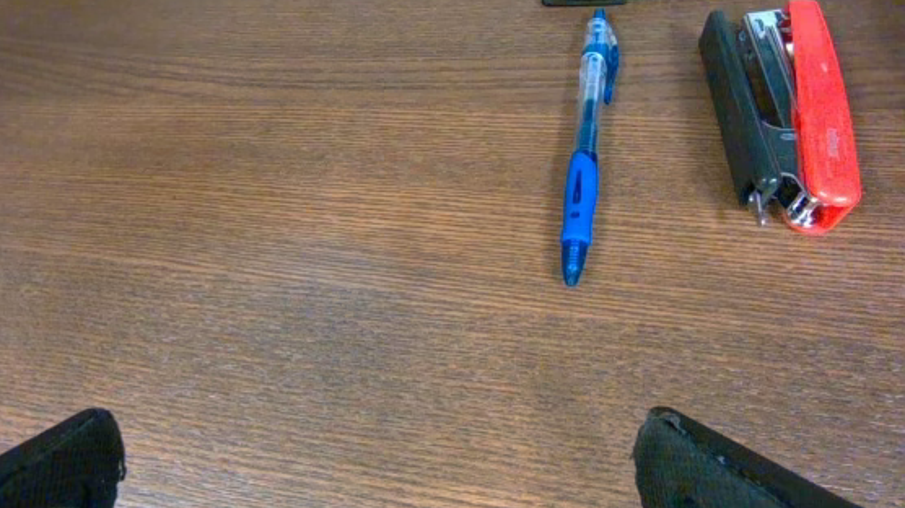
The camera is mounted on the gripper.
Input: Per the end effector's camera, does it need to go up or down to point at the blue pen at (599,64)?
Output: Up
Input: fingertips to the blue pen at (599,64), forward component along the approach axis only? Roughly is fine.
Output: ~174 mm
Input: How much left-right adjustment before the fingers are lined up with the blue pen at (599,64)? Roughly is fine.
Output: Right 95 mm
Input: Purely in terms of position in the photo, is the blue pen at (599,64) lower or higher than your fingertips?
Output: Higher
